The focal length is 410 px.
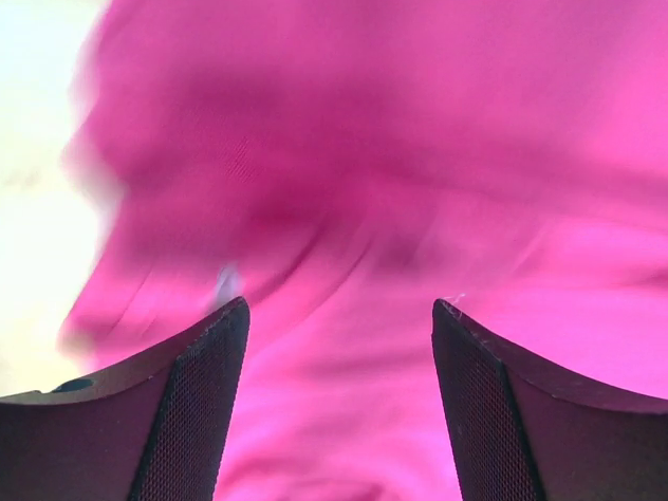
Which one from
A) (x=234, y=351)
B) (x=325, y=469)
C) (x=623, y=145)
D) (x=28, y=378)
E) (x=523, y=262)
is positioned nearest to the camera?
(x=234, y=351)

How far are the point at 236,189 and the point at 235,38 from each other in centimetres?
5.0

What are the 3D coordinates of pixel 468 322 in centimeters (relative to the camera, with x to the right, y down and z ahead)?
(3.9, 2.1, 11.8)

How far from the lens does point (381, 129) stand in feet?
0.467

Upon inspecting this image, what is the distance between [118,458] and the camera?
0.207 ft

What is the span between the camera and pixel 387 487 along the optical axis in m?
0.266

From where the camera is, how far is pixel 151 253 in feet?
0.539

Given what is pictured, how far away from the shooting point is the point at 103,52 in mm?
126

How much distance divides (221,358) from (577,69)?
0.483 ft

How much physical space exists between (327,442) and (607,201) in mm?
189

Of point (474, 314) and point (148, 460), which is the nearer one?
point (148, 460)

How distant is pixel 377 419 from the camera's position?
8.96 inches

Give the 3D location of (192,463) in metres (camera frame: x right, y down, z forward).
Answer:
(-0.032, 0.049, 0.094)

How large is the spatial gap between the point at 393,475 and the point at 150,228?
0.692ft

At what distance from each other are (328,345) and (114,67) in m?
0.139

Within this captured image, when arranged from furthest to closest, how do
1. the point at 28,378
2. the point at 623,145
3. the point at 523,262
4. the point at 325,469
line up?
the point at 325,469, the point at 28,378, the point at 523,262, the point at 623,145

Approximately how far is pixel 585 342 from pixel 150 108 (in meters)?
0.218

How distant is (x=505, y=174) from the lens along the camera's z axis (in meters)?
0.154

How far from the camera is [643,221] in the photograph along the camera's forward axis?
0.167 metres

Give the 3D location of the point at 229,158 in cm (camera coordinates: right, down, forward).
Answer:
(-3.6, -3.2, 14.4)

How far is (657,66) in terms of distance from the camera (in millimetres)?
137

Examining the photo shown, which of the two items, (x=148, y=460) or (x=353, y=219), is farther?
(x=353, y=219)
